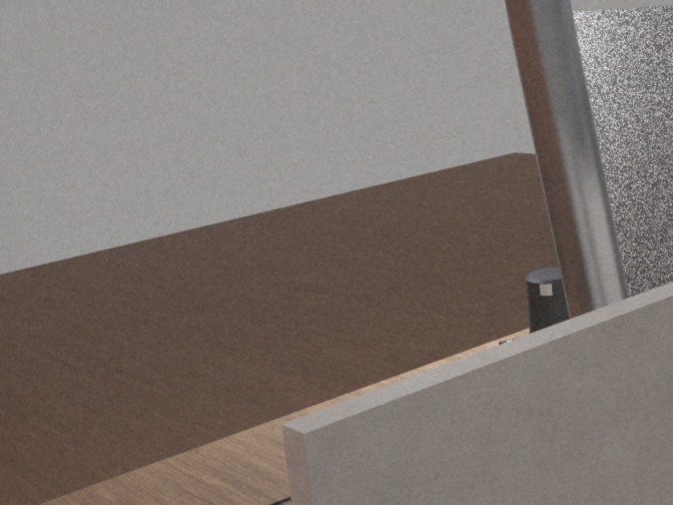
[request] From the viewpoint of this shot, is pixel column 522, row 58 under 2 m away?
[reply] Yep.
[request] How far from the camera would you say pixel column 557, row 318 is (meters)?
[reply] ~1.608 m.
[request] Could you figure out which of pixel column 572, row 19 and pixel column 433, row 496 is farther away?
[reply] Pixel column 572, row 19.
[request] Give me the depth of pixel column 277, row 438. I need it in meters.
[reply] ~1.448 m.
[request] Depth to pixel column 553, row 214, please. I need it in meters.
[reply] ~1.191 m.
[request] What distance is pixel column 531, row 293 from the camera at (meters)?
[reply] ~1.621 m.
